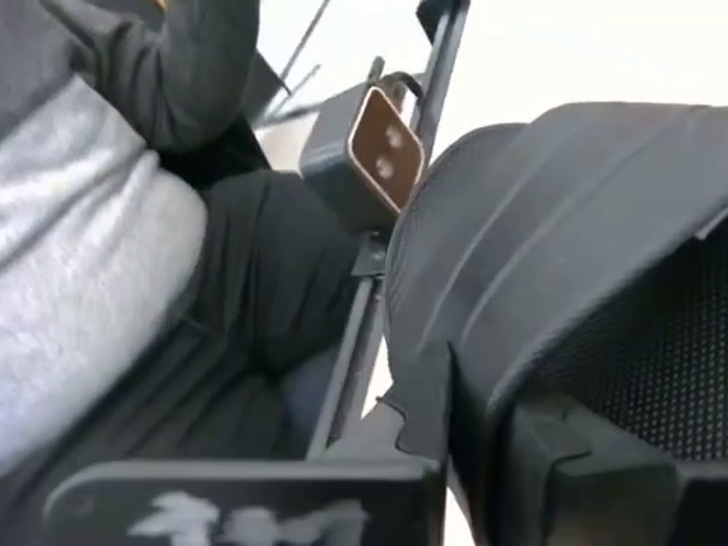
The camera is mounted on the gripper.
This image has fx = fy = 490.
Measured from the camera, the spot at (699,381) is 11.5 cm away.
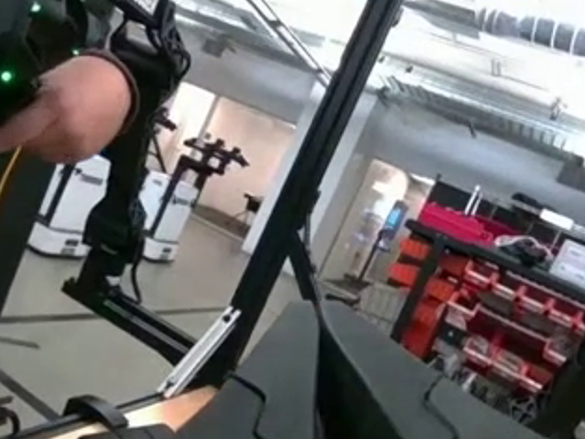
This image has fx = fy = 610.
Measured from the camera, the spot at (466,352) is 220.6 cm away.
